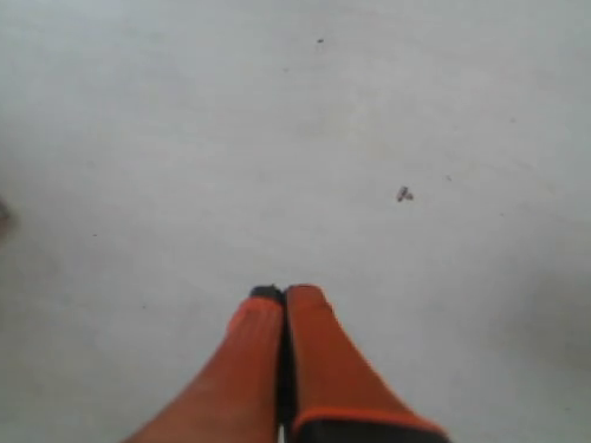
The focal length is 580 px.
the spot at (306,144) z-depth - 175 mm
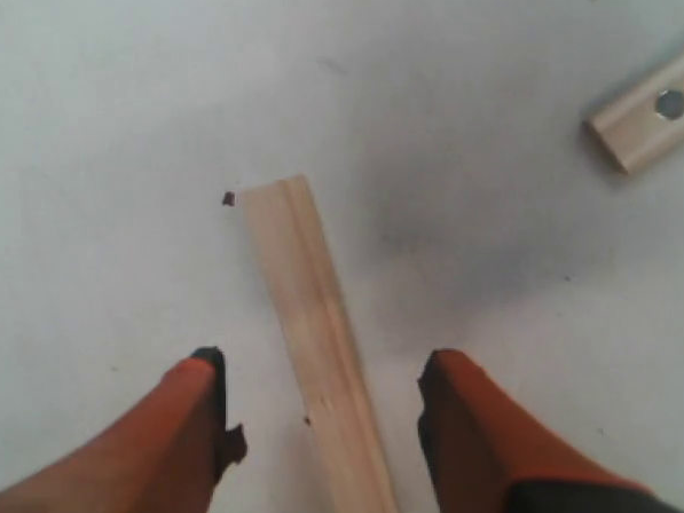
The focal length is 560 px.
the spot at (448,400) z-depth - 103 mm
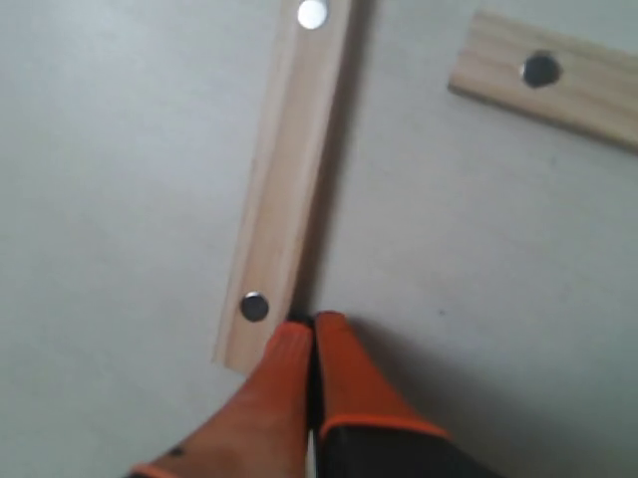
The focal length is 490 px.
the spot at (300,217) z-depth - 123 mm
